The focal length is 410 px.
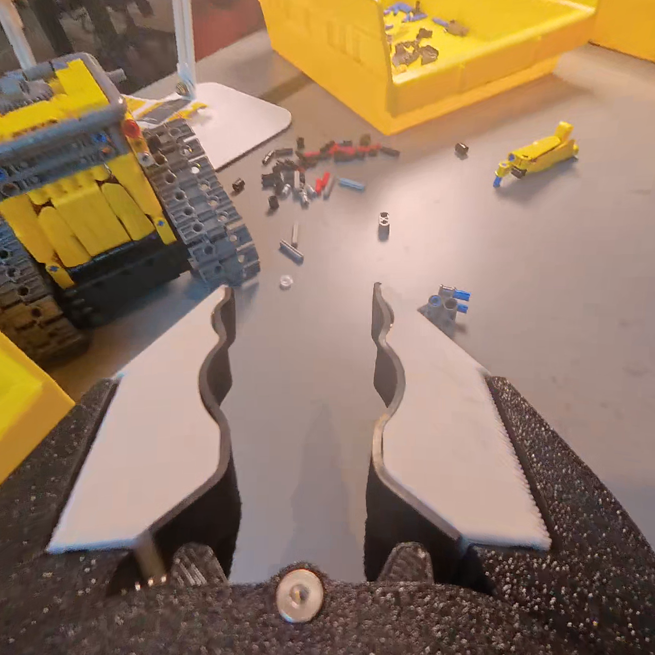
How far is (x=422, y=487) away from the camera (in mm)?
70

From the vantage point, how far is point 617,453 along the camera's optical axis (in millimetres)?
191

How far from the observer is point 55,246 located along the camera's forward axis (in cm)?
22.3

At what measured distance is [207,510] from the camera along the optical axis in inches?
2.67

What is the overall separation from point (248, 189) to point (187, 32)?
171 mm

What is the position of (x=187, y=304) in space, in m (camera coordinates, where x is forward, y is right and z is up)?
(0.270, -0.093, 0.015)

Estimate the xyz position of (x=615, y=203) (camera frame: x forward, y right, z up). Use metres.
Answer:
(0.291, 0.194, 0.084)

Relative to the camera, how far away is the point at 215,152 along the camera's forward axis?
375mm

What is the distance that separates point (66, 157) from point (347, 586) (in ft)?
0.742

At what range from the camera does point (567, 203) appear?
296mm

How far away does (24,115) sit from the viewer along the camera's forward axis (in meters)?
0.194

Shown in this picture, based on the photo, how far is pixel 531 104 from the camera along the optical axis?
1.243ft

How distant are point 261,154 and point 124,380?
12.96 inches

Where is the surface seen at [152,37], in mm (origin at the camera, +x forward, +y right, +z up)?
(2164, -926, 1524)

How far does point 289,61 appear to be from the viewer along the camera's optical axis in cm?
48.8

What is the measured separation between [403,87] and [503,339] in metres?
0.214
